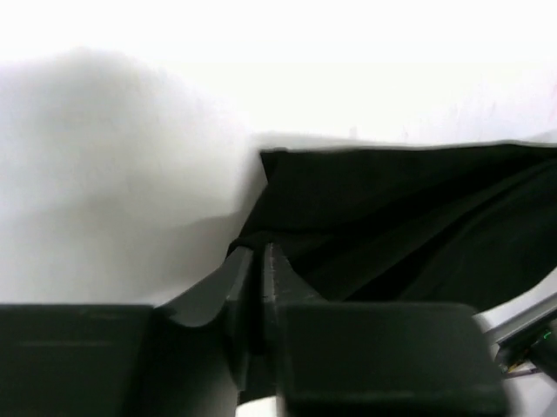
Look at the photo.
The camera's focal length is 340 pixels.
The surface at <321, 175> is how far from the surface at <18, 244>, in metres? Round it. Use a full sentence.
The segment joining the surface at <18, 244> and the surface at <321, 175> has a length of 0.14 m.
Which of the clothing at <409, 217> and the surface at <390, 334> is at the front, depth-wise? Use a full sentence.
Weighing the clothing at <409, 217> against the surface at <390, 334> for camera distance, the nearer is the surface at <390, 334>.
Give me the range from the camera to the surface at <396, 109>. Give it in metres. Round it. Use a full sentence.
The surface at <396, 109> lies at roughly 0.19 m from the camera.
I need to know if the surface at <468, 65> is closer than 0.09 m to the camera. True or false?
false
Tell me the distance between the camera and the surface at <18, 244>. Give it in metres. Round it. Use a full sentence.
In this image, the depth of the surface at <18, 244> is roughly 0.14 m.
